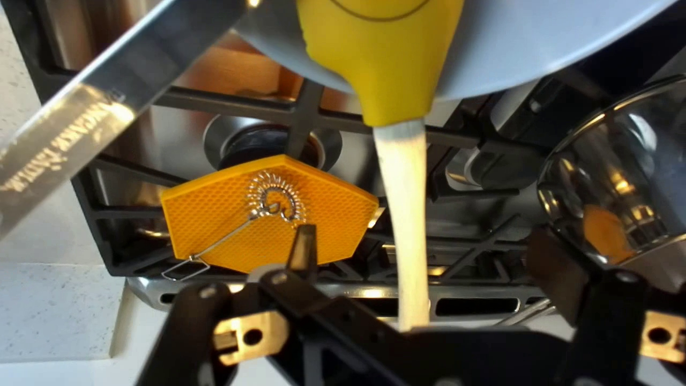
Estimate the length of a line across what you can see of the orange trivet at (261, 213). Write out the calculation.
Physical size: about 16.7 cm
Endpoints: (166, 224), (377, 200)
Size in pixels = sqrt((377 - 166)^2 + (224 - 200)^2) = 212 px
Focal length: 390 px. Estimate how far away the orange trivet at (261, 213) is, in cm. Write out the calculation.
Distance from the camera = focal length * physical size / size in pixels = 390 * 16.7 / 212 = 30.7 cm
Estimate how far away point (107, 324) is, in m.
0.425
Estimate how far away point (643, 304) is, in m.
0.099
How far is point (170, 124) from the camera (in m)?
0.313
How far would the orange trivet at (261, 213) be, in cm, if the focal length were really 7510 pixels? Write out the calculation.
Distance from the camera = focal length * physical size / size in pixels = 7510 * 16.7 / 212 = 591.6 cm
